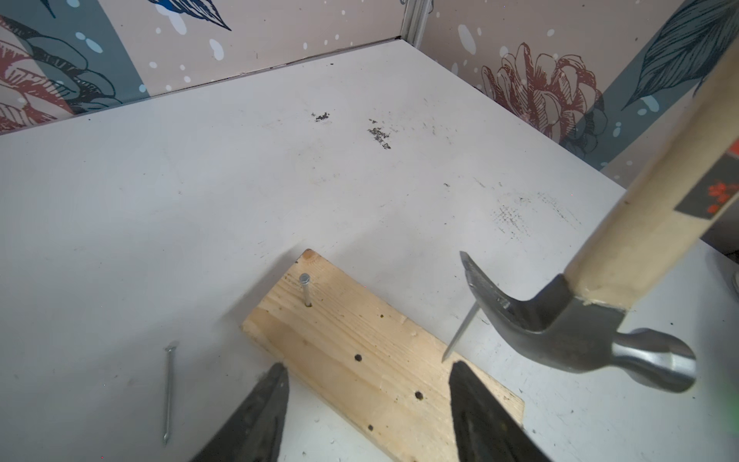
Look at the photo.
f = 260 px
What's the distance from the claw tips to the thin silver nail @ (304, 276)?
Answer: roughly 8.2 centimeters
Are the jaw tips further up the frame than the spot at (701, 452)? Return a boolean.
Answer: true
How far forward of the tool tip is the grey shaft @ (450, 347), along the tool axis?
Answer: roughly 7.4 centimeters
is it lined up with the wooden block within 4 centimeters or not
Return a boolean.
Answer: false
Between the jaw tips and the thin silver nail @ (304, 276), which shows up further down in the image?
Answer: the jaw tips
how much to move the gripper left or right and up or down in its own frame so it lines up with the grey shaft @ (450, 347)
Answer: right 6.3 centimeters; down 7.8 centimeters
